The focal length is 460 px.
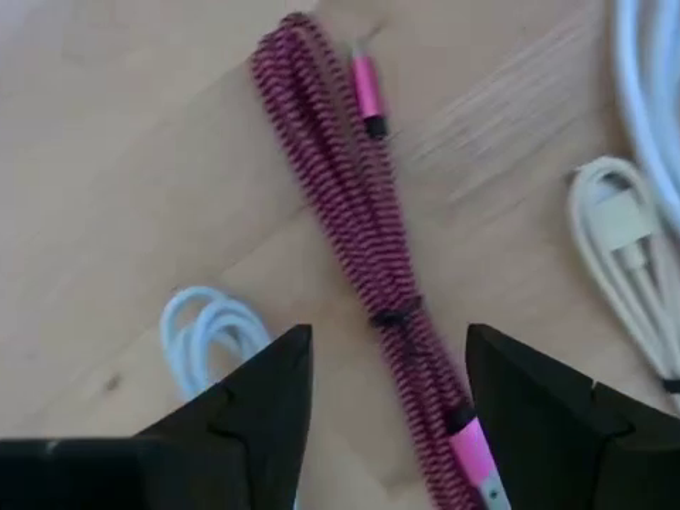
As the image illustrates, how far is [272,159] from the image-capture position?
13.4 centimetres

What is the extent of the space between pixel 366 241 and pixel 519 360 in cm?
5.7

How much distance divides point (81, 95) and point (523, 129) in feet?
0.420

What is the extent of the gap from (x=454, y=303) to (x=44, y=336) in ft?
0.407

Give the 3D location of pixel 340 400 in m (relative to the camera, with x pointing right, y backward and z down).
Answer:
(0.000, -0.141, 0.045)

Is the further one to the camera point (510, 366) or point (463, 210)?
point (463, 210)

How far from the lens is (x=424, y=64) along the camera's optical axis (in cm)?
13.1

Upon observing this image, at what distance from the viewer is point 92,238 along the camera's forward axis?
136 mm

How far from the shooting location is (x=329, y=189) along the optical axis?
12.7cm

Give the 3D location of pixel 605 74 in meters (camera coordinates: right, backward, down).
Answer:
(0.077, -0.132, -0.053)

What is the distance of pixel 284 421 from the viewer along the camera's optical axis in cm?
7.6

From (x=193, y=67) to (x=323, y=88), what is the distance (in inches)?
1.54

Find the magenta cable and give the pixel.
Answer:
(350, 213)

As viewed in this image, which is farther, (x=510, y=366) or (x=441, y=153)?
(x=441, y=153)

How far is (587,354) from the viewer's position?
5.51 inches

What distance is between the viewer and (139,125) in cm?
13.3

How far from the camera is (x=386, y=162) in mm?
127

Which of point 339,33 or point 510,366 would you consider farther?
point 339,33
